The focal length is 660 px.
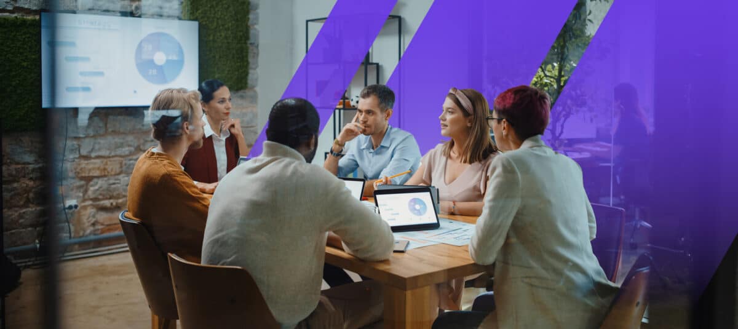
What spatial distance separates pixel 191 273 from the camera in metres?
1.87

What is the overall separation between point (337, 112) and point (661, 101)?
3.36 ft

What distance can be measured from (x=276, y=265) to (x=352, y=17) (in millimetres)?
876

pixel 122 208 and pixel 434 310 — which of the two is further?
pixel 122 208

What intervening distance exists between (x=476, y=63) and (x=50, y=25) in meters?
1.58

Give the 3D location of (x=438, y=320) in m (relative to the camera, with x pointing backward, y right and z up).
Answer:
(-1.99, 0.21, -0.47)

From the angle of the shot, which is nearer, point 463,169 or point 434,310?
point 434,310

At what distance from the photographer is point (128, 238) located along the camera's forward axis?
7.66ft

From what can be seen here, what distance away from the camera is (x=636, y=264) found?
7.20 feet

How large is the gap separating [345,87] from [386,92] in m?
0.14

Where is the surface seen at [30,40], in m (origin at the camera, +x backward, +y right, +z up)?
(-2.46, -1.26, 0.46)

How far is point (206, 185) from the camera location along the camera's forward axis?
212 cm

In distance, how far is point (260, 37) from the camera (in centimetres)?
221

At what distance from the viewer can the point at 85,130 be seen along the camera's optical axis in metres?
2.46

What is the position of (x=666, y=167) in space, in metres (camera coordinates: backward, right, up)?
(-2.13, 0.96, -0.01)

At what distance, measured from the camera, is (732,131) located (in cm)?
215

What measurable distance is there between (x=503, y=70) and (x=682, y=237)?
0.87 metres

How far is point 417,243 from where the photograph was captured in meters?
2.11

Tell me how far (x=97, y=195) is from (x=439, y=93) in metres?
1.32

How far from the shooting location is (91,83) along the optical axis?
2.42m
